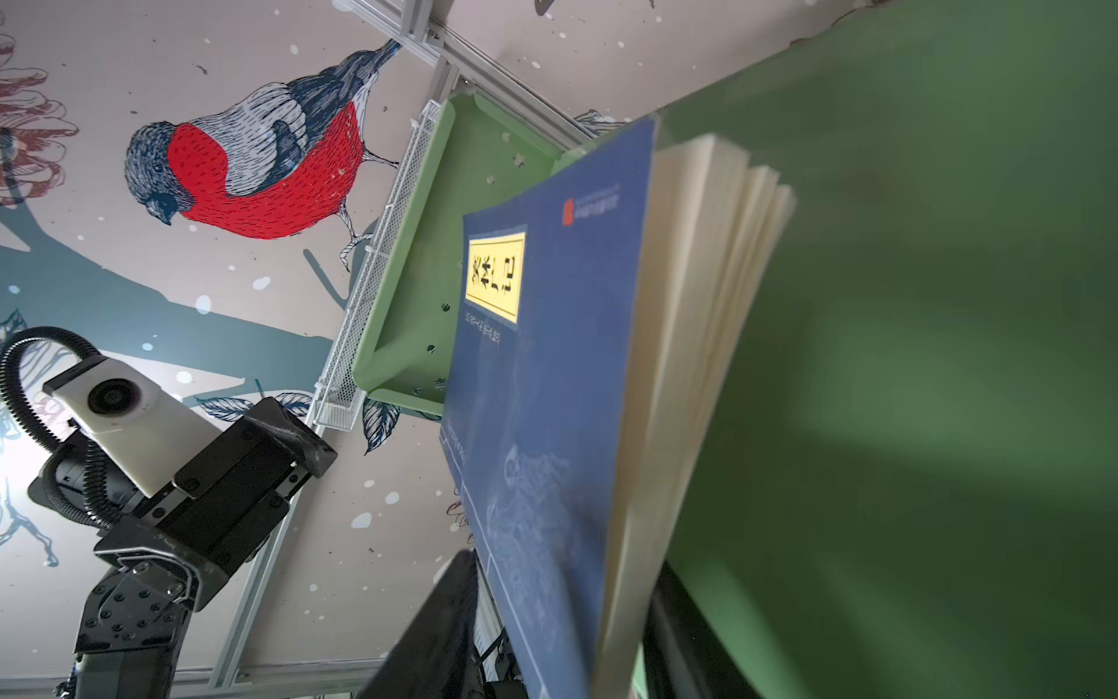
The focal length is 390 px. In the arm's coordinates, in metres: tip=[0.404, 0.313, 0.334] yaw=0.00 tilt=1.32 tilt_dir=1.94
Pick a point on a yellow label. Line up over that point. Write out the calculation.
Yellow label: pixel (495, 272)
Where the gripper would land: (552, 567)
Offset right in the picture ≈ -0.024 m
Offset up in the picture ≈ 0.108 m
Picture right, in the arm's axes = (cos(yaw), sin(yaw)) = (cos(0.00), sin(0.00)) = (1.000, 0.000)
Picture up, in the arm's axes = (-sin(yaw), cos(yaw)) = (0.000, 1.000)
Move = offset right · picture right + offset up · picture up = -0.024 · (1.000, 0.000) + 0.108 · (0.000, 1.000) = (-0.024, 0.108) m
Target = tip + move = (0.404, 0.313) + (-0.024, 0.108) = (0.380, 0.421) m
Length of the move = √((-0.024)² + 0.108²) = 0.111 m
Lined up already (within 0.02 m)? 0.111 ≥ 0.02, so no
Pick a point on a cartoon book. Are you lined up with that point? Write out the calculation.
Cartoon book: pixel (615, 268)
Where the gripper would land: (552, 567)
Offset right in the picture ≈ 0.049 m
Offset up in the picture ≈ 0.042 m
Picture right, in the arm's axes = (cos(yaw), sin(yaw)) = (cos(0.00), sin(0.00)) = (1.000, 0.000)
Picture up, in the arm's axes = (-sin(yaw), cos(yaw)) = (0.000, 1.000)
Move = offset right · picture right + offset up · picture up = 0.049 · (1.000, 0.000) + 0.042 · (0.000, 1.000) = (0.049, 0.042) m
Target = tip + move = (0.404, 0.313) + (0.049, 0.042) = (0.453, 0.355) m
Length of the move = √(0.049² + 0.042²) = 0.065 m
Lined up (within 0.02 m)? 0.065 ≥ 0.02, so no
